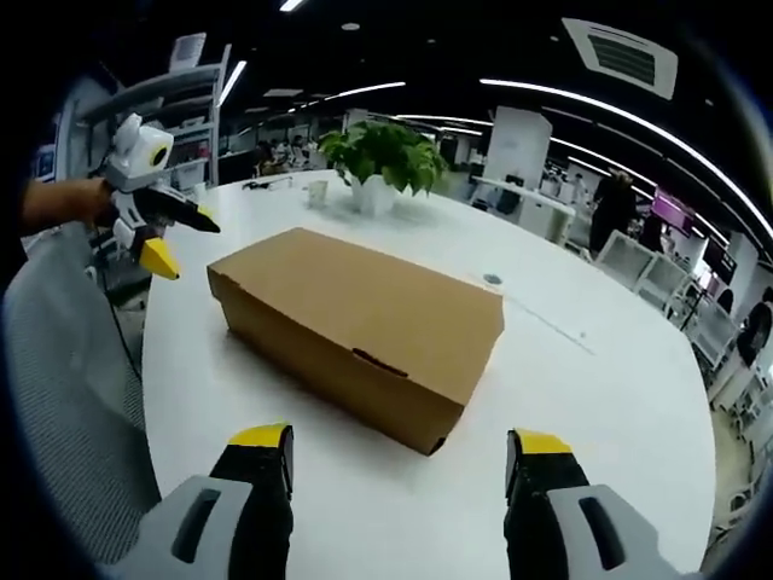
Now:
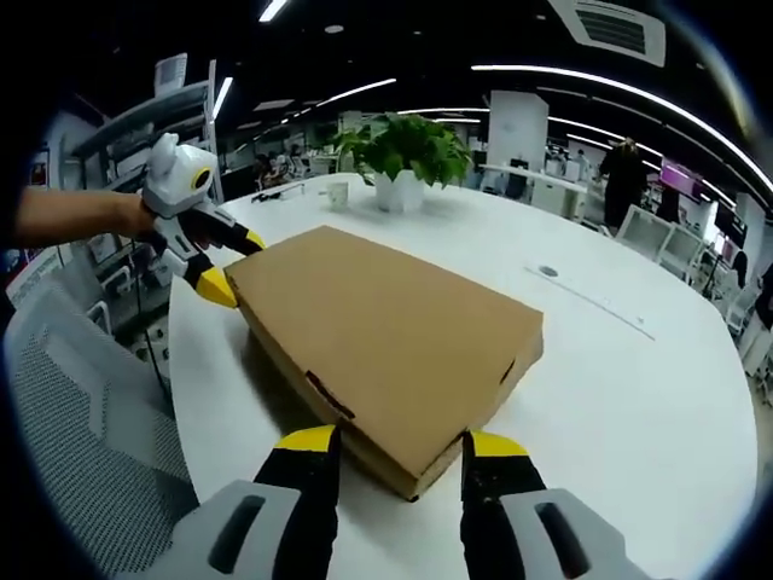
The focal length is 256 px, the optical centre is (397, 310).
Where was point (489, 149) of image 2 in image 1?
[487, 162]
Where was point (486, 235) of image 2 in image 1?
[444, 241]
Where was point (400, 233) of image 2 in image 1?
[362, 233]
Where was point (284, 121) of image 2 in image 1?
[291, 110]
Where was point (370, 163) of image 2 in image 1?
[348, 165]
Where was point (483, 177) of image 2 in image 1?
[476, 189]
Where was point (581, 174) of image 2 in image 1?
[575, 197]
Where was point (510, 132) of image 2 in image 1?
[510, 148]
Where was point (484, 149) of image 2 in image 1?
[483, 162]
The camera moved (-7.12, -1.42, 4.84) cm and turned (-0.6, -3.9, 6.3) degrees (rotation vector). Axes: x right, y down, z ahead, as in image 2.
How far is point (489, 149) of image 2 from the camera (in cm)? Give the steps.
Same point in image 1: (487, 162)
Lens distortion: too large to triangulate
Depth by eye ≈ 450.1 cm
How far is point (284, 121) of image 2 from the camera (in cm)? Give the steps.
Same point in image 1: (291, 110)
Lens distortion: too large to triangulate
Depth by eye ≈ 462.1 cm
